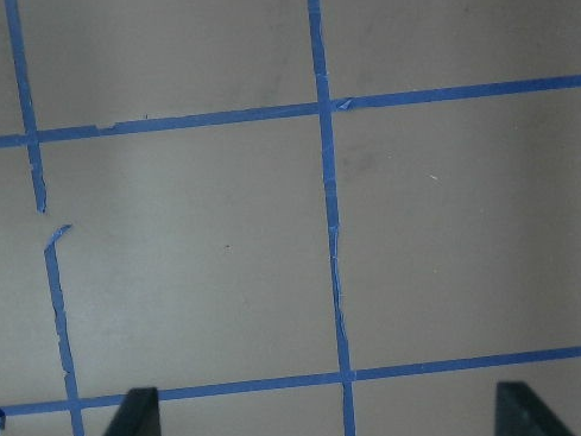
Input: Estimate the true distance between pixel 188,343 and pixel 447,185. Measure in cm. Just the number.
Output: 26.3
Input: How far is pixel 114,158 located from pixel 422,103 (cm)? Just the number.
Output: 26.0
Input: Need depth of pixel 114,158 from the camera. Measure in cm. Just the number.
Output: 45.7
